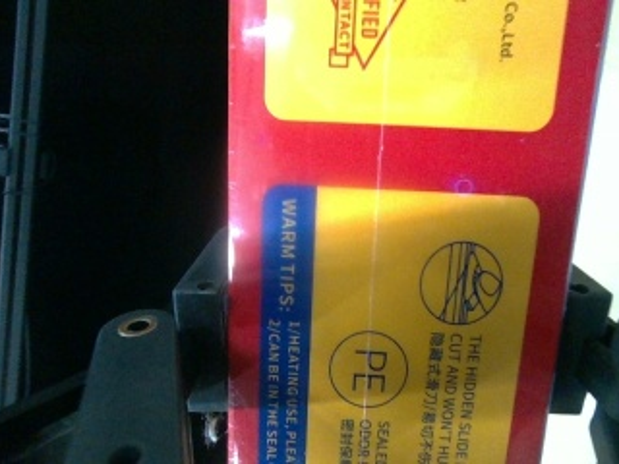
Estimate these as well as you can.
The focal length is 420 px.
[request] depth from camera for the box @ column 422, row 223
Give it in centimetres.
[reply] Around 6.6 cm
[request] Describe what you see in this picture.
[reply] A red box with yellow printed panels and a blue strip stands upright between black gripper parts, with a dark area to the left and a bright area to the right.
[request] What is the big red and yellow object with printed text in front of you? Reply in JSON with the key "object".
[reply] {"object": "box"}
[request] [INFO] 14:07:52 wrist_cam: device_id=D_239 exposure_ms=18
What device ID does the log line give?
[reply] D_239
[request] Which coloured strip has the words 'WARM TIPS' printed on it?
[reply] The blue strip
